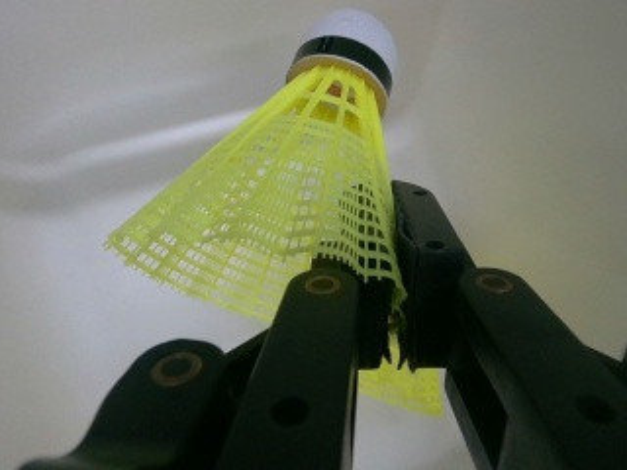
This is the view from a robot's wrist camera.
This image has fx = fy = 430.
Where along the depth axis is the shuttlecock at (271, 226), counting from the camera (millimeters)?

I'd estimate 92 millimeters.

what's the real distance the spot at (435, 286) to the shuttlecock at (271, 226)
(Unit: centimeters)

Roughly 3.7 centimeters in a straight line.

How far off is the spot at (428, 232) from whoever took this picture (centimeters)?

9.0 centimeters, roughly.

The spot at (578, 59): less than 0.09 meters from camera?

No

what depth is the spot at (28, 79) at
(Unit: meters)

About 0.178 meters.

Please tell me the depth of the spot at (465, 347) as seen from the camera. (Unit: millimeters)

Around 78 millimeters.

